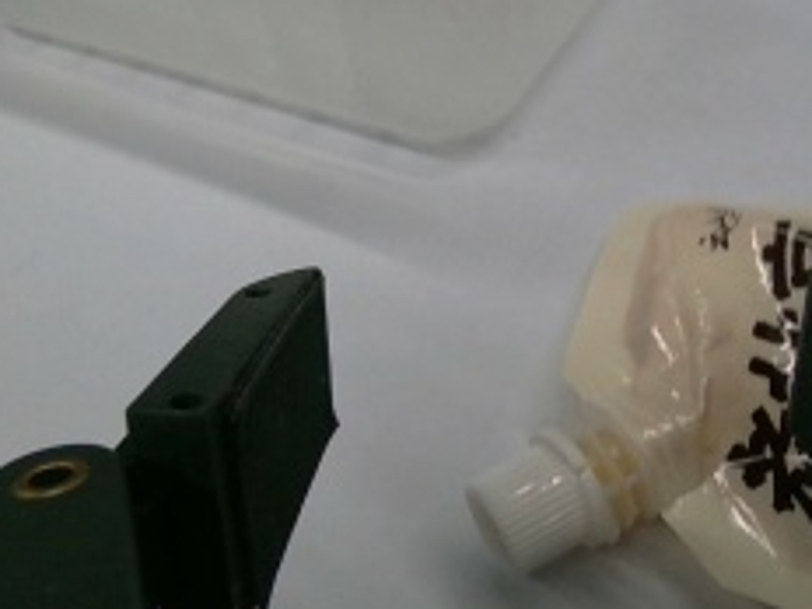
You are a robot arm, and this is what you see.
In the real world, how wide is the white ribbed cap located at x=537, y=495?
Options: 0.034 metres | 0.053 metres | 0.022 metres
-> 0.022 metres
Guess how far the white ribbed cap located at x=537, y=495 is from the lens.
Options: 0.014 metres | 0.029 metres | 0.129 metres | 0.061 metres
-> 0.129 metres
